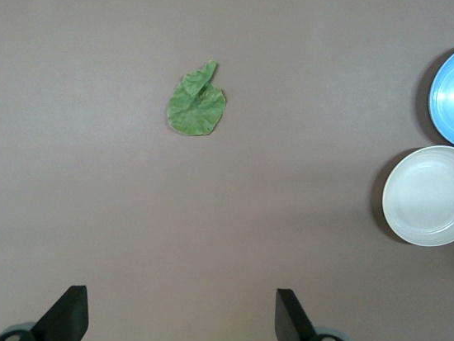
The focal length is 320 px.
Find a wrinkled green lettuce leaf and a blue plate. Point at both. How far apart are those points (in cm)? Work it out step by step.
Wrinkled green lettuce leaf: pixel (196, 105), depth ≈ 62.3 cm
Blue plate: pixel (446, 95), depth ≈ 60.1 cm
Gap across the image ≈ 47.3 cm
Depth gap = 62.3 − 60.1 = 2.2 cm
Total distance = √(gap across the image² + depth gap²) = √(47.3² + 2.2²) = 47.4 cm
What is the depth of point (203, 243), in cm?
66.8
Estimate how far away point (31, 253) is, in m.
0.686
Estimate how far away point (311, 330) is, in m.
0.116
